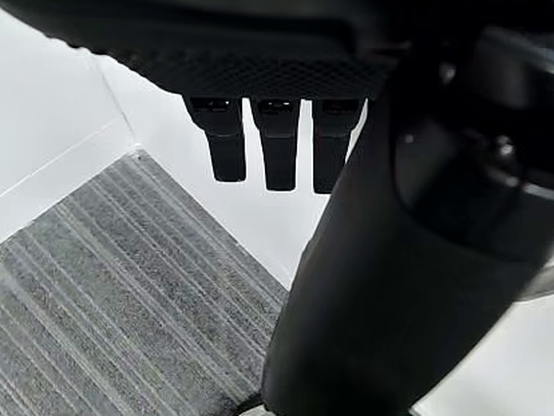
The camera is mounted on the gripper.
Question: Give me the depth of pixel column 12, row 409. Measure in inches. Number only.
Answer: 21.7

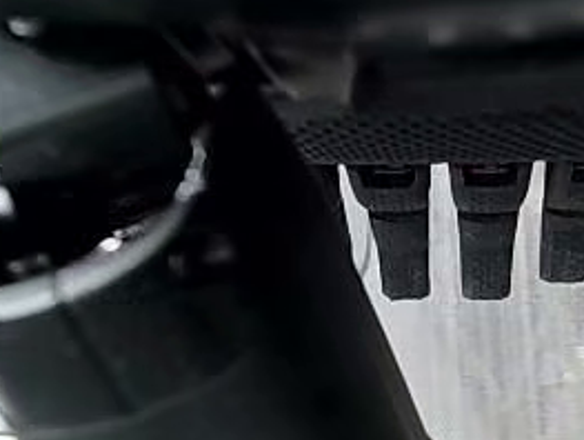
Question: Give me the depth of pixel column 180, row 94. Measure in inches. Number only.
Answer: 2.1

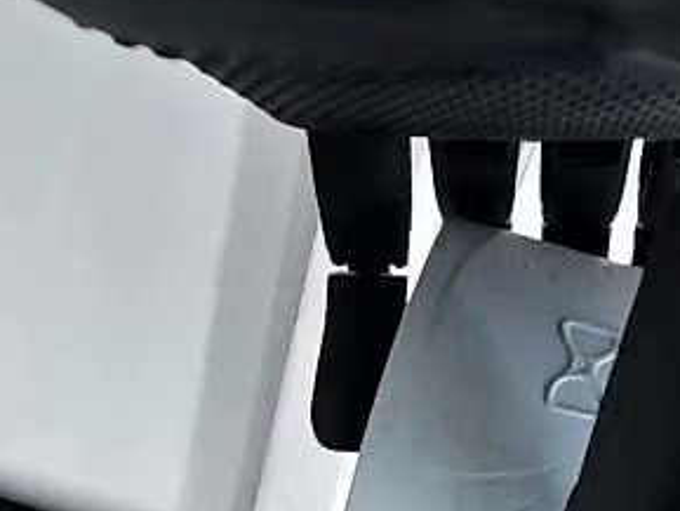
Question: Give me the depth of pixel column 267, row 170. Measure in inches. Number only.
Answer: 13.7

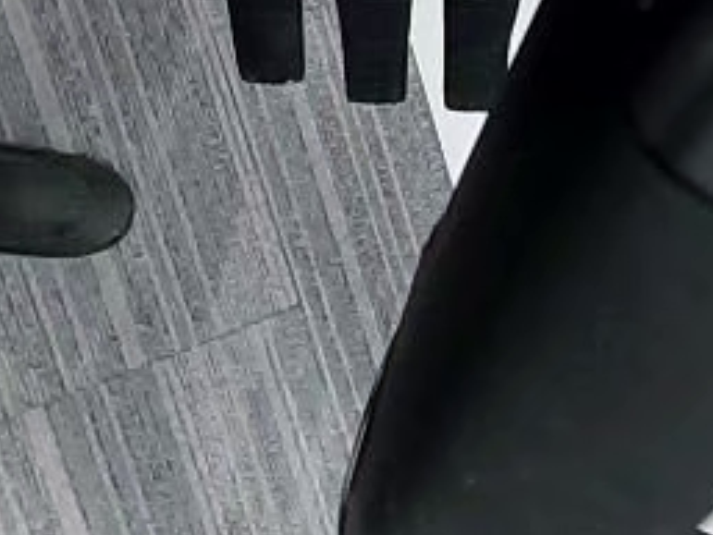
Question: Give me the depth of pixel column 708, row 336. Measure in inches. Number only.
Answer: 2.1

